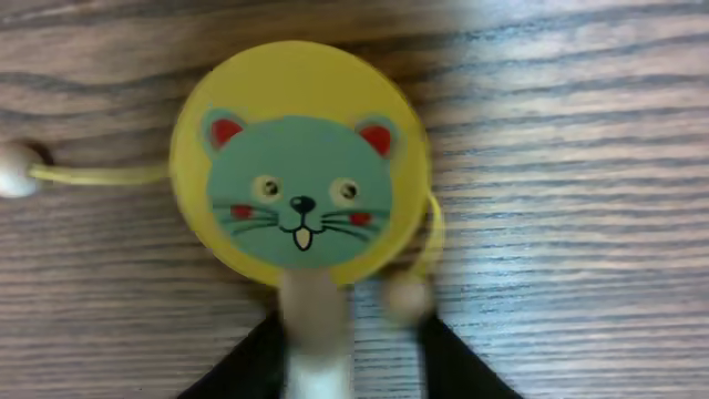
Is the round yellow cat-face drum toy's width under 3 cm? Reply YES or NO.
NO
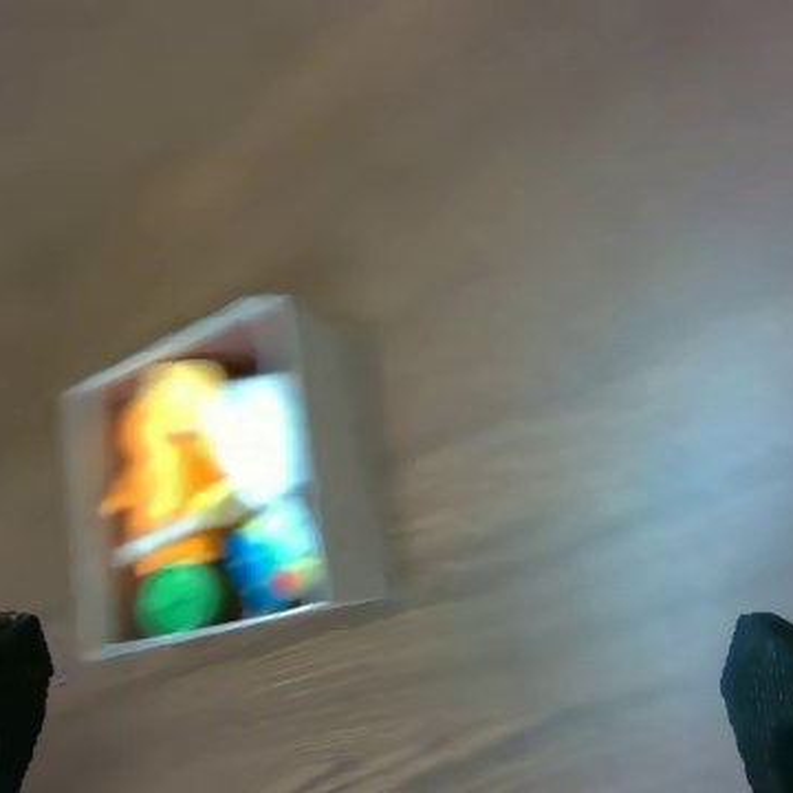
Is the blurred container's width under 50 cm? Reply YES or NO.
YES
